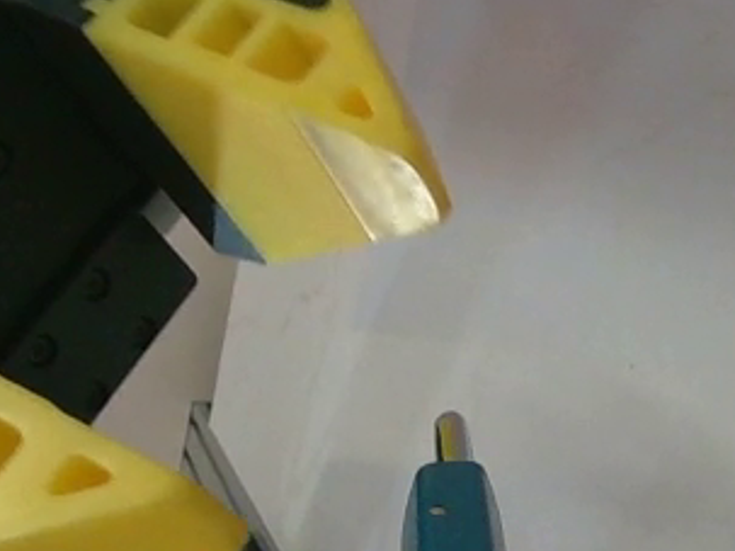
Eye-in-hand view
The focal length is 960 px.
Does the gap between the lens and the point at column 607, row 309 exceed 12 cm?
yes

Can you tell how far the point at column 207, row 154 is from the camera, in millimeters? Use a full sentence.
The point at column 207, row 154 has a depth from the camera of 164 mm.

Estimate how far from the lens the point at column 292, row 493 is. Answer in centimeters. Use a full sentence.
In camera coordinates, the point at column 292, row 493 has a depth of 55.0 cm.

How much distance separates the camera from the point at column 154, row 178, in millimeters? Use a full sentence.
The point at column 154, row 178 has a depth from the camera of 185 mm.

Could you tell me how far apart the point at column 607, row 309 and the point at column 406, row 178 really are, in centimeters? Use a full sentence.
The point at column 406, row 178 lies at a distance from the point at column 607, row 309 of about 17.1 cm.

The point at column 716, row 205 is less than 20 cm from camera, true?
no

